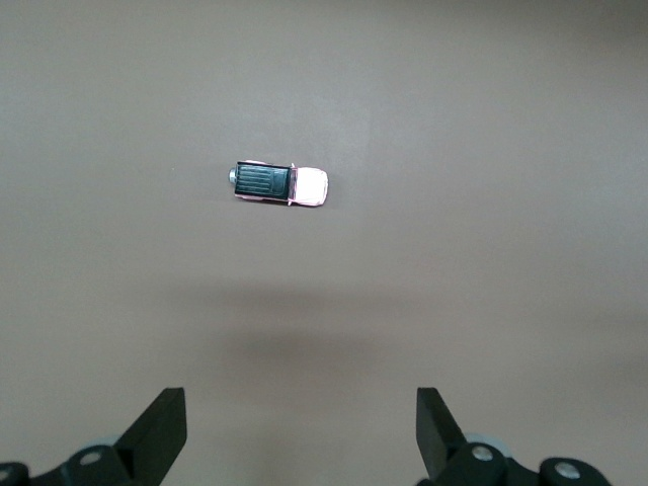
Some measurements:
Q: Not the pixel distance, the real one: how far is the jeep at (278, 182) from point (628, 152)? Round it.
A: My estimate is 51 cm.
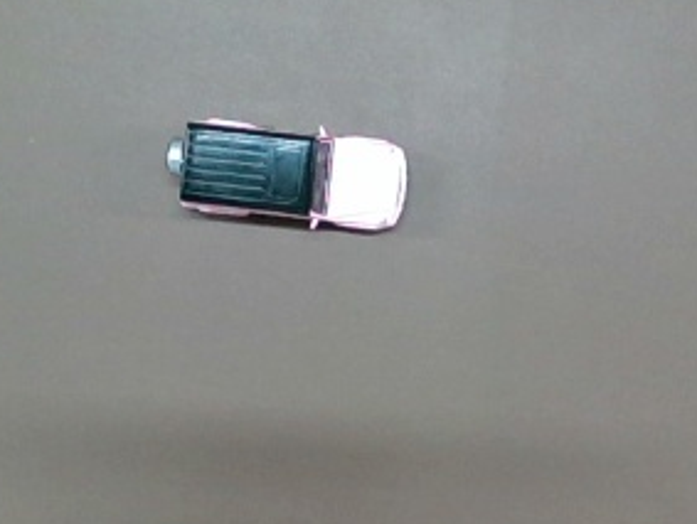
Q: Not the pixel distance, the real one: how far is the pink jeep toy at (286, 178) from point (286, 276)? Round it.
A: My estimate is 7 cm.
